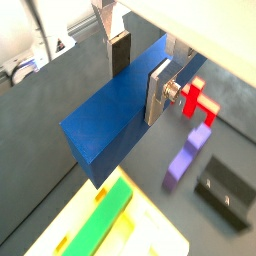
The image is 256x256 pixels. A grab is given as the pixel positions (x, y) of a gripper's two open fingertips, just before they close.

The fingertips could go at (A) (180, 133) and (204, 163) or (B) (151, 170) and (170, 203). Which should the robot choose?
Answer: A

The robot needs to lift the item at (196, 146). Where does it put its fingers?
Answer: [[179, 143], [197, 162]]

